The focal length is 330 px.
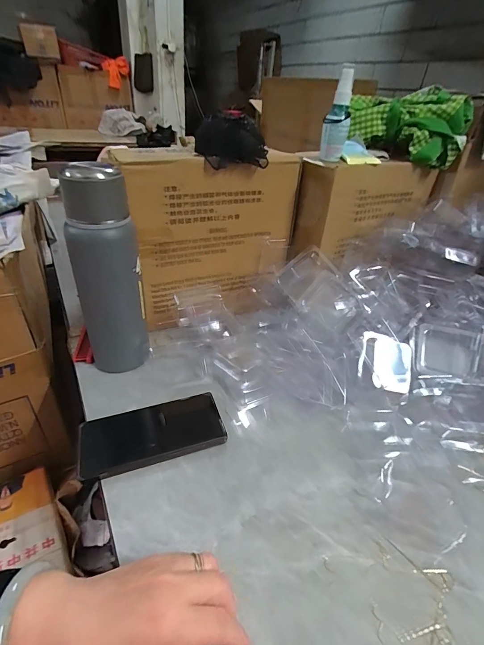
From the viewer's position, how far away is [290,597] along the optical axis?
0.281m

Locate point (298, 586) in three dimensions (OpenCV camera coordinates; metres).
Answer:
(0.050, 0.230, 0.288)

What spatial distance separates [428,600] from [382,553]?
45 millimetres

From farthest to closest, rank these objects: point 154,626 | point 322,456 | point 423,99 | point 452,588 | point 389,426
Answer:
1. point 423,99
2. point 389,426
3. point 322,456
4. point 452,588
5. point 154,626

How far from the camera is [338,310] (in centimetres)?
56.2

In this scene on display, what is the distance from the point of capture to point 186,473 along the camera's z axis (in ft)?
1.203

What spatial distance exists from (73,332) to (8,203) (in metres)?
0.291

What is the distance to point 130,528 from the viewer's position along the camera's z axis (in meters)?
0.316

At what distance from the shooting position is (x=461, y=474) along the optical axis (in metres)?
0.389

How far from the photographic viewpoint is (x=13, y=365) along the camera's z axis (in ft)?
1.718

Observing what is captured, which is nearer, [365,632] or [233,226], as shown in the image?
[365,632]

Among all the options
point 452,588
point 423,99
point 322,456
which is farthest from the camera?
point 423,99

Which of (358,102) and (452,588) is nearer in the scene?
(452,588)

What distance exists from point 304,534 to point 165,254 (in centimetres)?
40.7

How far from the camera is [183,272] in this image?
21.42 inches

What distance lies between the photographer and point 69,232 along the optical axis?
1.241 ft

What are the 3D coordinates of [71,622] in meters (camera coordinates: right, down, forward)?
(-0.107, 0.189, 0.207)

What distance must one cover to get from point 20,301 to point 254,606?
47.9 cm

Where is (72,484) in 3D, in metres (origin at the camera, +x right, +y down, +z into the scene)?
(-0.315, 0.302, 0.613)

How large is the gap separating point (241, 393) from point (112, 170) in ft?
1.044

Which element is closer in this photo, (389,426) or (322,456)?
(322,456)

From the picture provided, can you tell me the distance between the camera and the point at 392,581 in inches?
11.68

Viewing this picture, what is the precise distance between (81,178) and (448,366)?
544 millimetres
